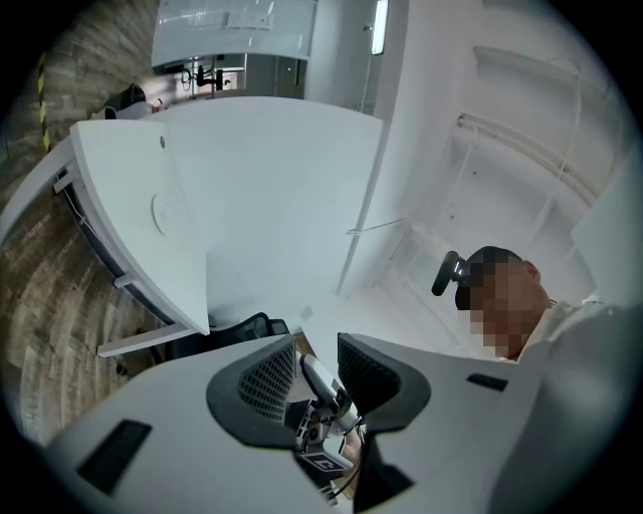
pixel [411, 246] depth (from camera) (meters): 2.12
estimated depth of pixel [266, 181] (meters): 0.85
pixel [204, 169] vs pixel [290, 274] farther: pixel [290, 274]
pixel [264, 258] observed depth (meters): 1.22
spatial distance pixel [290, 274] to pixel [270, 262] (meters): 0.30
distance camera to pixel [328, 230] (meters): 1.39
